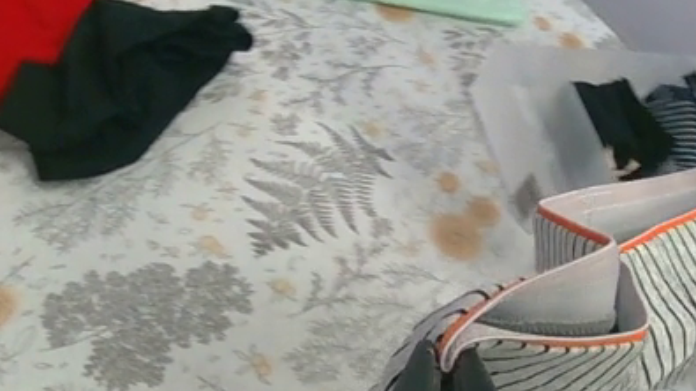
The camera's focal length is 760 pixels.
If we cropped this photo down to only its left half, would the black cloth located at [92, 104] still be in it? yes
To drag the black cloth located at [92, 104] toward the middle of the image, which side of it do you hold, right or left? right
